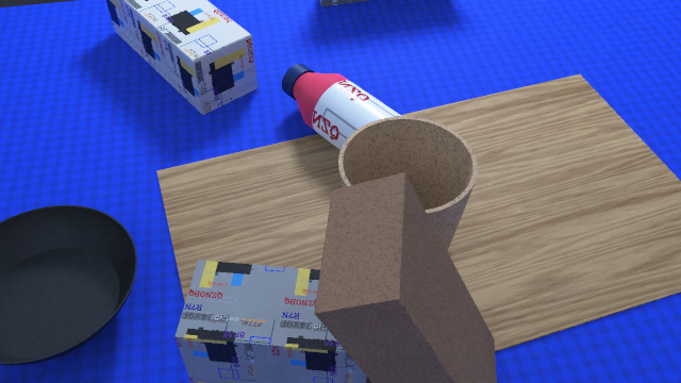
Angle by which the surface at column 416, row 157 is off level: 83 degrees
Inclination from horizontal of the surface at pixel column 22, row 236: 56 degrees
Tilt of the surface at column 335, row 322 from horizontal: 90 degrees
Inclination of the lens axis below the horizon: 47 degrees
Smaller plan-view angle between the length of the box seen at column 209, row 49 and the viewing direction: 40 degrees
